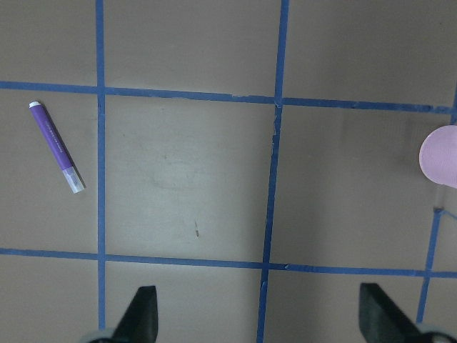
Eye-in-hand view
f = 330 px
What would it take, sideways and vertically, for the arm to point at the purple pen located at <43, 121>?
A. left: 26.6 cm, up: 9.4 cm
B. right: 26.6 cm, down: 9.4 cm
C. left: 26.6 cm, down: 9.4 cm
D. right: 26.6 cm, up: 9.4 cm
Answer: A
Do we move right or left to line up with the pink cup located at <438, 149>?
A. left
B. right
Answer: B
How far forward along the gripper's axis does the purple pen located at <43, 121> sit relative to the gripper's fingertips?
A. 54.5 cm
B. 29.6 cm
C. 100.4 cm
D. 16.1 cm
Answer: B
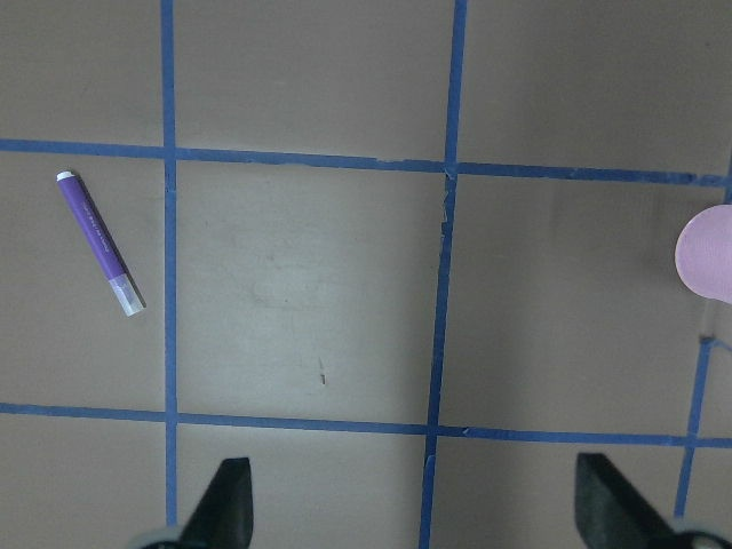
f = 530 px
What would it take, sideways and vertically, for the arm to point at the purple pen located at <80, 203>?
A. left: 26.1 cm, up: 8.7 cm
B. right: 26.1 cm, up: 8.7 cm
C. left: 26.1 cm, down: 8.7 cm
D. right: 26.1 cm, down: 8.7 cm
Answer: A
How far forward along the gripper's axis does the purple pen located at <80, 203> sit relative to the gripper's fingertips?
A. 124.9 cm
B. 77.8 cm
C. 30.2 cm
D. 48.4 cm
Answer: C
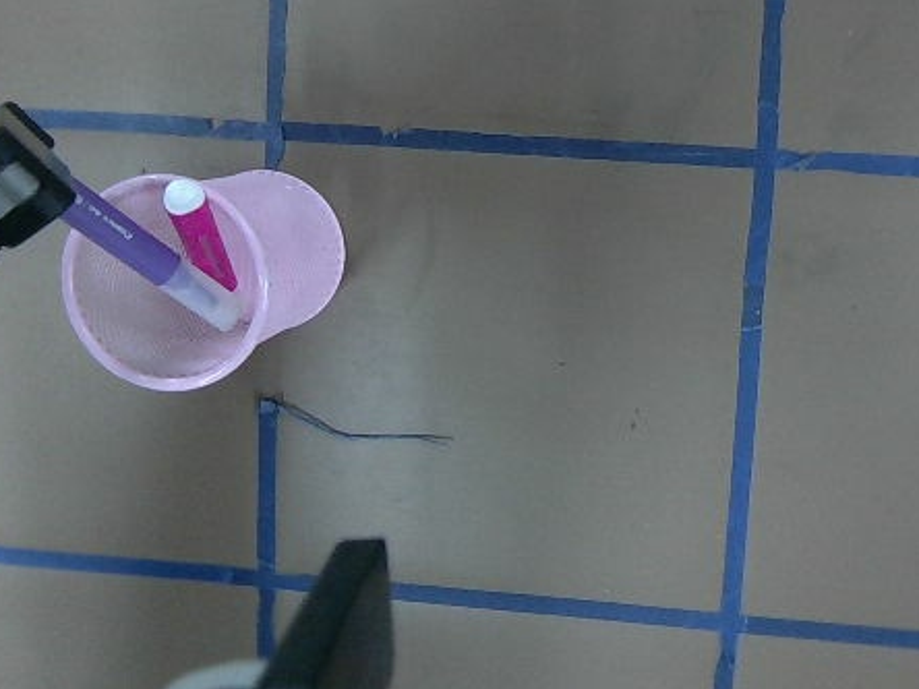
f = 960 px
What would it take, sideways and vertically, for the arm to point at the pink cup located at <280, 230>?
A. left: 15.4 cm, up: 1.9 cm
B. right: 15.4 cm, up: 1.9 cm
Answer: A
How far forward along the gripper's axis does the pink cup located at <280, 230> sit relative to the gripper's fingertips?
A. 57.1 cm
B. 26.3 cm
Answer: B
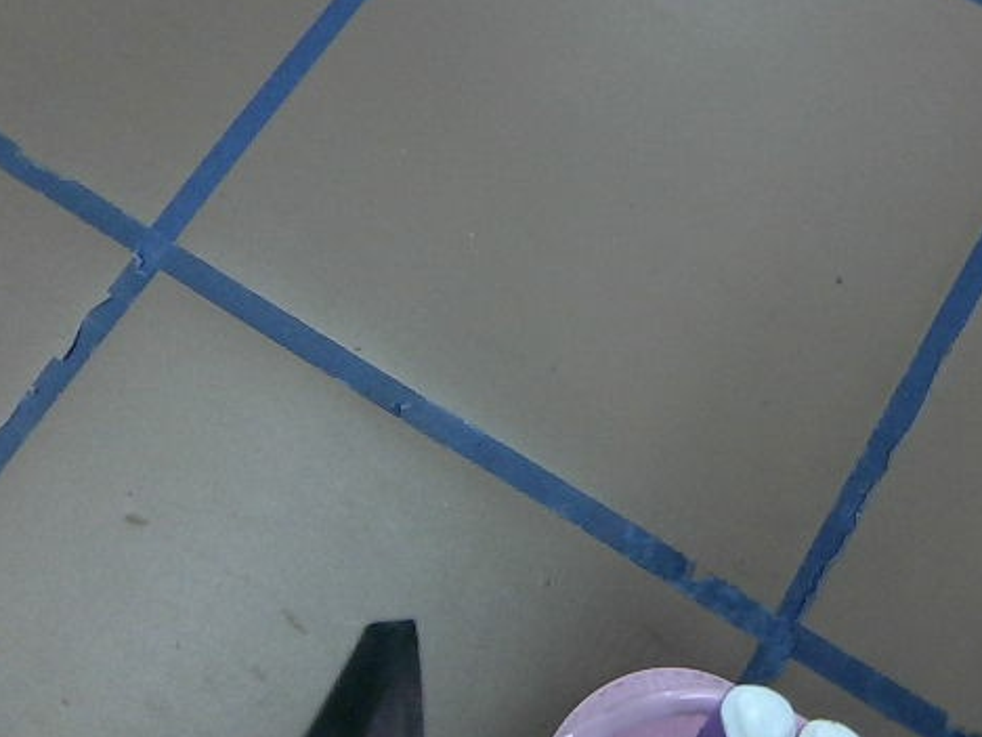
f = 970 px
What would it take, sideways and vertically, for the arm to point at the purple pen located at <748, 733>?
A. right: 1.0 cm, down: 3.6 cm
B. right: 1.0 cm, up: 3.6 cm
Answer: A
How far forward along the gripper's axis does the purple pen located at <748, 733> sit relative to the gripper's fingertips?
A. 6.2 cm
B. 3.2 cm
Answer: B
